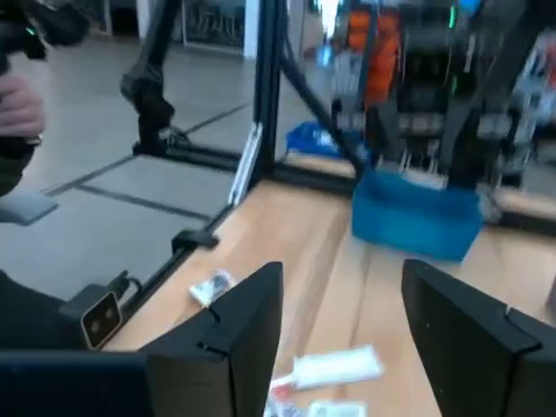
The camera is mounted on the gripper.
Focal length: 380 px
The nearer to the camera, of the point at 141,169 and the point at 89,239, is the point at 89,239.
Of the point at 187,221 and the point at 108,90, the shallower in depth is the point at 187,221.
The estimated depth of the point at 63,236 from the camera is 190 cm.
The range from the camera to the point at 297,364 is 36 cm.
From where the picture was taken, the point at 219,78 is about 458 cm away.
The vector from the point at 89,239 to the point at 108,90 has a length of 302 cm.
